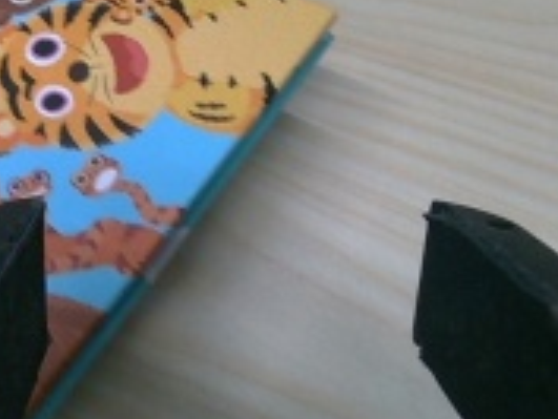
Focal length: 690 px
Figure out whether the surface at [238, 329] or the surface at [515, 140] is nearer the camera.
A: the surface at [238, 329]
B: the surface at [515, 140]
A
what depth is the surface at [143, 253] at
A: 19 centimeters
B: 12 centimeters
B
Is the surface at [108, 370] further back in the scene than the surface at [39, 414]?
A: No
B: Yes
B
How far away does the surface at [83, 26] sit from the point where this was shot?
A: 6 centimeters
B: 15 centimeters
C: 10 centimeters
B
